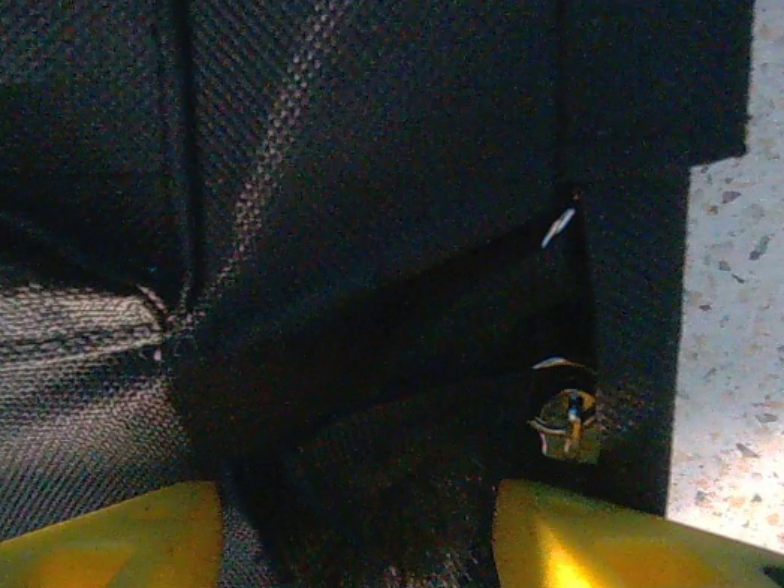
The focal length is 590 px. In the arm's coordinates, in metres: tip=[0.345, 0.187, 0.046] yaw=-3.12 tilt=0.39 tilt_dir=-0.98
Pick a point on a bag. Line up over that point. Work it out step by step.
Bag: pixel (364, 124)
Going straight down, the gripper lands at: (366, 494)
Gap right in the picture: about 0.000 m
Gap up in the picture: about 0.060 m
Picture right, in the arm's axes = (cos(yaw), sin(yaw)) = (cos(-3.12), sin(-3.12)) = (-1.000, -0.022)
Picture up, in the arm's axes = (-sin(yaw), cos(yaw)) = (0.022, -1.000)
Move = gap right * picture right + gap up * picture up = 0.000 * (-1.000, -0.022) + 0.060 * (0.022, -1.000) = (0.001, -0.060) m
New position = tip + move = (0.345, 0.187) + (0.001, -0.060) = (0.346, 0.127) m
Distance to move = sqrt(0.001^2 + (-0.060)^2) = 0.060 m
Already lined up (within 0.02 m)? 0.060 >= 0.02, so no
